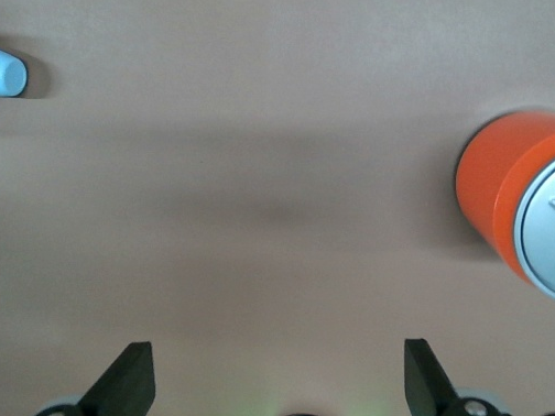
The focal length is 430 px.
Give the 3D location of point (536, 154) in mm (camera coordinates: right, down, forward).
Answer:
(245, -50, 383)

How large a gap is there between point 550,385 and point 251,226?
52.7 centimetres

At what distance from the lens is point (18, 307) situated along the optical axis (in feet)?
2.551

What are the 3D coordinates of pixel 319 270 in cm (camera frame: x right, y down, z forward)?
(6.6, 9.5, 65.4)

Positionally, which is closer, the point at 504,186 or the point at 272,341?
the point at 504,186

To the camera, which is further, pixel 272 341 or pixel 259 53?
pixel 272 341

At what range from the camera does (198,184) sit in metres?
0.647

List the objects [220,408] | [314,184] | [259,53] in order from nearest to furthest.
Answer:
[259,53] < [314,184] < [220,408]

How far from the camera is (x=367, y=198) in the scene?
23.89 inches

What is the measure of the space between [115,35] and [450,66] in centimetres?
46.2

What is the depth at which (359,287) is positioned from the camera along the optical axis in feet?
2.134

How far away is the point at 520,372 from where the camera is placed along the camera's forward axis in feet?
2.114

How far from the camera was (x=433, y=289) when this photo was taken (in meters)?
0.630

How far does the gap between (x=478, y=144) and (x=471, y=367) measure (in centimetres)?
36.3

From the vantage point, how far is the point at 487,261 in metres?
0.602

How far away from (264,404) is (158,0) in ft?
2.160

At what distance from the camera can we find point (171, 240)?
68.3 centimetres

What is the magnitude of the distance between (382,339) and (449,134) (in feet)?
1.094

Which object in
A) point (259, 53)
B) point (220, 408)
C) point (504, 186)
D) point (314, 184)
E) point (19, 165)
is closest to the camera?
point (504, 186)

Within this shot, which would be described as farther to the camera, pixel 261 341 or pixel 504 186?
pixel 261 341

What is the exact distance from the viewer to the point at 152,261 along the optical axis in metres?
0.701

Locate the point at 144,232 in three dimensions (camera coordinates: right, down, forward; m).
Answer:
(-0.207, 0.038, 0.688)
